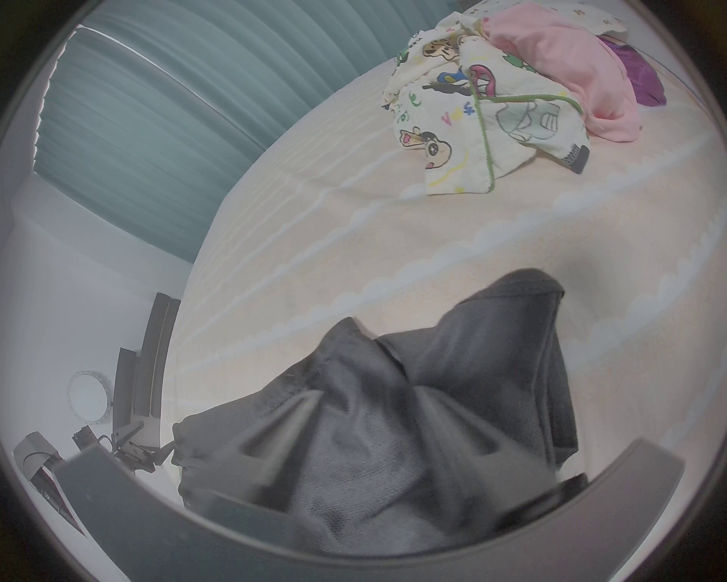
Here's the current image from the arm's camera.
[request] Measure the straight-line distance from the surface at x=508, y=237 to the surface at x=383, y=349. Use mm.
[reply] 106 mm.
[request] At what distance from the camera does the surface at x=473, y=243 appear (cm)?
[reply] 11.0 cm.
